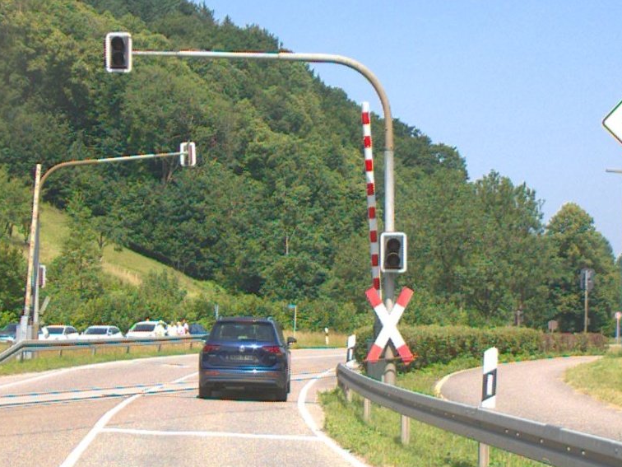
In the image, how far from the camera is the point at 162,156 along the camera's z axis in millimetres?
39107

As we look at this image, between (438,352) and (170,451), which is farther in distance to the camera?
(438,352)

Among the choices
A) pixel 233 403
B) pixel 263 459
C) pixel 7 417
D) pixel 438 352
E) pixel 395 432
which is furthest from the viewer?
pixel 438 352

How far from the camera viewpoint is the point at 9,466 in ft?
44.9

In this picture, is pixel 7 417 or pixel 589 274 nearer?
pixel 7 417

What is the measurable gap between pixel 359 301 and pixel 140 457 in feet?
26.0

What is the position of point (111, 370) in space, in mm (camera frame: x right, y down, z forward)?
(-5702, 3705, 37600)

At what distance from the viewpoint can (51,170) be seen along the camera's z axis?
39.3 m

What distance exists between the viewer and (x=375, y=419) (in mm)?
20647

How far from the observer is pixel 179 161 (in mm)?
39056

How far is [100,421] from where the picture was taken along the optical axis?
20.0m

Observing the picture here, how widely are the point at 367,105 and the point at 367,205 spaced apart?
174 cm

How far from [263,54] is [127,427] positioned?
7.21 m

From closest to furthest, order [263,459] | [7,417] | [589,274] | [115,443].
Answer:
1. [263,459]
2. [115,443]
3. [7,417]
4. [589,274]

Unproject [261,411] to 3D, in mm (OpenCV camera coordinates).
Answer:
(-897, 3049, 23756)

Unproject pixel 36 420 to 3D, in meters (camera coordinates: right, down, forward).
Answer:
(-4.15, 2.70, 19.80)

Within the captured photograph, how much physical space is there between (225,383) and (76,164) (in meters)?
15.3

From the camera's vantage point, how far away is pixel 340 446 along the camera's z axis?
17.5 meters

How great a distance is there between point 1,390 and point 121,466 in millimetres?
14374

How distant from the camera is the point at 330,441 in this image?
18390 millimetres

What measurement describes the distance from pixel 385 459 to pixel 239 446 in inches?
102

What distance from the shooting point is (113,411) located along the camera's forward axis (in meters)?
22.3

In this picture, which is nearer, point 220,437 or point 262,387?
point 220,437
